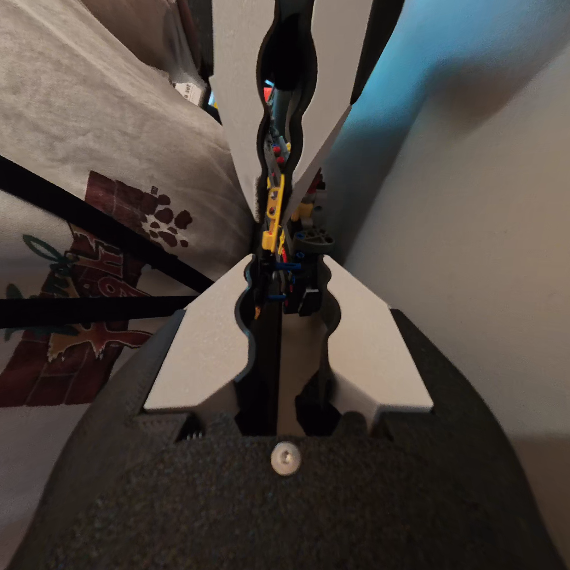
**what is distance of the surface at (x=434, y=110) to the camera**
0.124 m

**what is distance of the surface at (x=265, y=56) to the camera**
0.110 m

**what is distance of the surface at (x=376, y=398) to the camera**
0.064 m

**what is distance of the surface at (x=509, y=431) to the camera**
0.074 m

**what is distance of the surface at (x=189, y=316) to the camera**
0.092 m

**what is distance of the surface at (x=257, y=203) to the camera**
0.130 m

